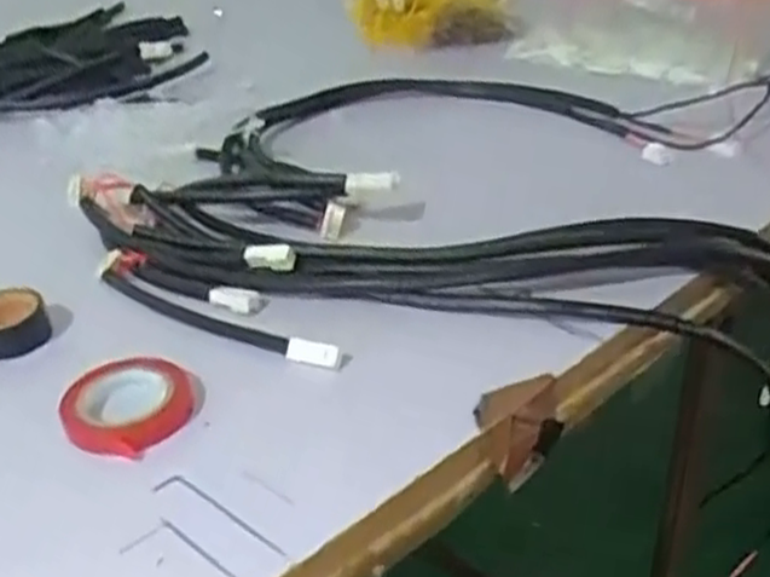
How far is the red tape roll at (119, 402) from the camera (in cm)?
41.2
